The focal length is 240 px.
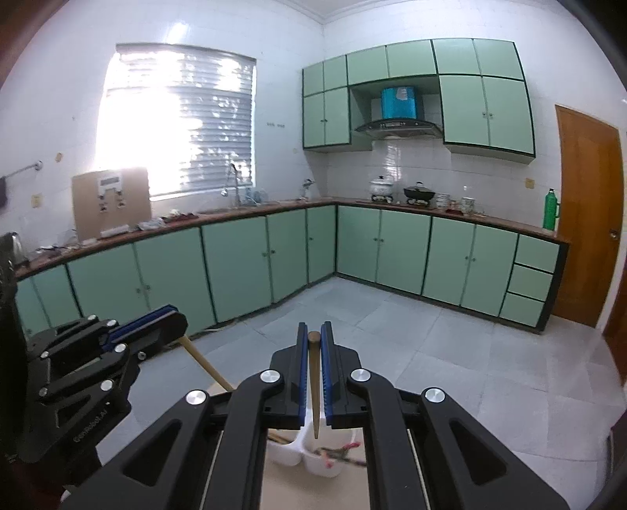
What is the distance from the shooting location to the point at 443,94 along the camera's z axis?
4.474ft

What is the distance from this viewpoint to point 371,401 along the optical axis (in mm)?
65

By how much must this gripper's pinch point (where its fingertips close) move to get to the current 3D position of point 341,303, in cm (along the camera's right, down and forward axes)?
(23.4, 26.7, 184.8)

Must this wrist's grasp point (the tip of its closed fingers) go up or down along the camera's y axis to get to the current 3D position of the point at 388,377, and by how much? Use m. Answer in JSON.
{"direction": "down", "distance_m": 0.562}

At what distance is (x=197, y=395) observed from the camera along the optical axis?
0.066 metres

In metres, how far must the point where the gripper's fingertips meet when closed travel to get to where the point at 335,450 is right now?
0.277

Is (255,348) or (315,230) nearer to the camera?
(255,348)

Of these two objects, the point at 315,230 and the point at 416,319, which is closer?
the point at 416,319

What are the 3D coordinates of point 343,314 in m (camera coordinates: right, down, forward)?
(0.225, 0.367, 1.812)

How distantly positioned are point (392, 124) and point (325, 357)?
2.217 m

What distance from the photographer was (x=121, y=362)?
8.9cm

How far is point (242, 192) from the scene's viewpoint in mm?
2055

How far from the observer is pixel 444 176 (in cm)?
199.3

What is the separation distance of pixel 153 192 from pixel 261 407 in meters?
1.946

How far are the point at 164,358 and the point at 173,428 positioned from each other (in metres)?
1.589

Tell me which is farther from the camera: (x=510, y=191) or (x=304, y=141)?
(x=304, y=141)

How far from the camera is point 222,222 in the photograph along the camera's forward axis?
1.427 meters

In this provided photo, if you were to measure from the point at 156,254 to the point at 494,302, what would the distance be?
7.791 ft

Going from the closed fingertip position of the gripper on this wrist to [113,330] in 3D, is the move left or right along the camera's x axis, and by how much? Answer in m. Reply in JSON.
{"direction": "left", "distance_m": 0.126}

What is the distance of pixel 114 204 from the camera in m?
1.013

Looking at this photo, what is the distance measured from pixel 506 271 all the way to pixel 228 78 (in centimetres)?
285.1

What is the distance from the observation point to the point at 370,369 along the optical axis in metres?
1.240

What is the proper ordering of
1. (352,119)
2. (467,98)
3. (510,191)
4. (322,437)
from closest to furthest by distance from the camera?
(322,437)
(467,98)
(510,191)
(352,119)

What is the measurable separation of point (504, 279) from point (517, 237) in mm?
339

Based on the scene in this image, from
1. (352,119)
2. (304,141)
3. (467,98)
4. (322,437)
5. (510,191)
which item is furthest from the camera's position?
(304,141)

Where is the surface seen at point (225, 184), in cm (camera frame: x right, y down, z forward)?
(-77.2, -71.9, 193.4)

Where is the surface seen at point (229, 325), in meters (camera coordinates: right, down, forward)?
(-0.615, 0.427, 1.658)
